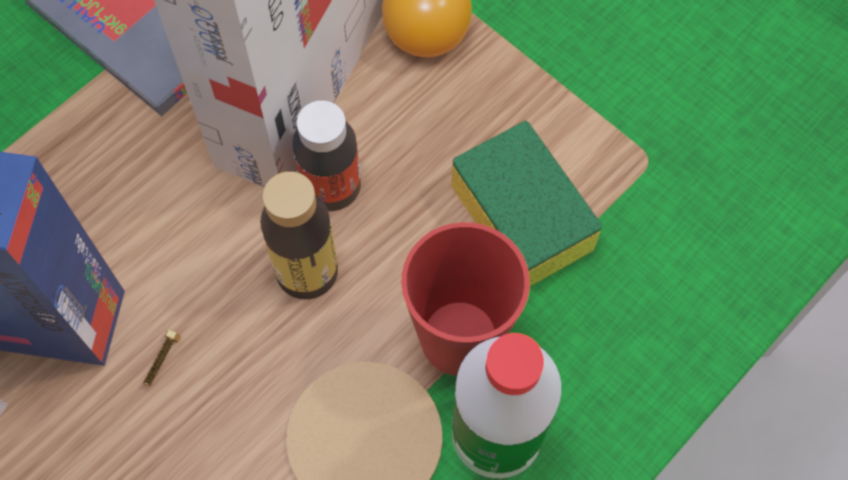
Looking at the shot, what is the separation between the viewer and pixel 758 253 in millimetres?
792

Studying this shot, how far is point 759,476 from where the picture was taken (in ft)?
4.505

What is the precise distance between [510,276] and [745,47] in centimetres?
29.4

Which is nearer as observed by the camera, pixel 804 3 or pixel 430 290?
pixel 430 290

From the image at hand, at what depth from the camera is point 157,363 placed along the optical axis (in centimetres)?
75.1

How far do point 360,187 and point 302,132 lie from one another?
95 millimetres

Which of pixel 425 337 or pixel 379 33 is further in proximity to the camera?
pixel 379 33

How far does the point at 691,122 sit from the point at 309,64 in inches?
11.08

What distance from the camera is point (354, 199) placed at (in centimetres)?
80.4

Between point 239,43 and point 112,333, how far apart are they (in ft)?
0.781

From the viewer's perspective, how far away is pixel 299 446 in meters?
0.733

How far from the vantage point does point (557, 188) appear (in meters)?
0.765

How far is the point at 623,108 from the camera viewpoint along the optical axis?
0.836m

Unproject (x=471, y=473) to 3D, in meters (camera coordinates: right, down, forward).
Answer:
(0.030, 0.148, 0.731)

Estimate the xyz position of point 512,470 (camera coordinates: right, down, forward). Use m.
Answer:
(0.055, 0.142, 0.713)

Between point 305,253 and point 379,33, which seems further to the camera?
point 379,33

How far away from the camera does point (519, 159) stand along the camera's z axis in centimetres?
77.4

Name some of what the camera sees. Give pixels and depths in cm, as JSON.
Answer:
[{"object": "cup", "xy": [463, 290], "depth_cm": 75.6}]
